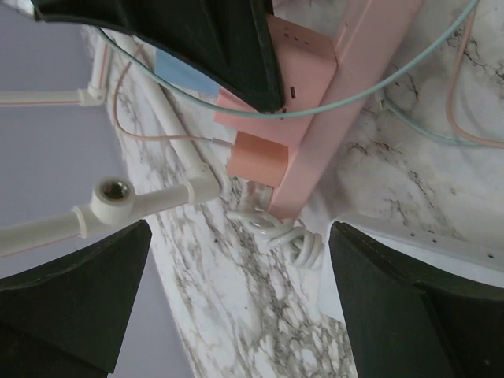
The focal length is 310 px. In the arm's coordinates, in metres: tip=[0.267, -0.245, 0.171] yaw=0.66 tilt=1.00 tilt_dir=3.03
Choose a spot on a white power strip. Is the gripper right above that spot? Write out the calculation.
White power strip: pixel (471, 261)
Where the gripper would land: (389, 184)
Error right in the image ≈ 0.070 m
Error up in the image ≈ -0.032 m
Image right, in the arm's axes = (cos(yaw), sin(yaw)) = (cos(0.66), sin(0.66)) = (0.790, 0.613)
Image up, in the arm's axes = (-sin(yaw), cos(yaw)) = (-0.613, 0.790)
Move = error right × image right + error up × image up = 0.070 × (0.790, 0.613) + (-0.032) × (-0.613, 0.790) = (0.075, 0.018) m
Target = tip + move = (0.267, -0.245) + (0.075, 0.018) = (0.342, -0.227) m
Distance to move = √(0.075² + 0.018²) = 0.077 m
Lined up (within 0.02 m)? 0.077 ≥ 0.02, so no
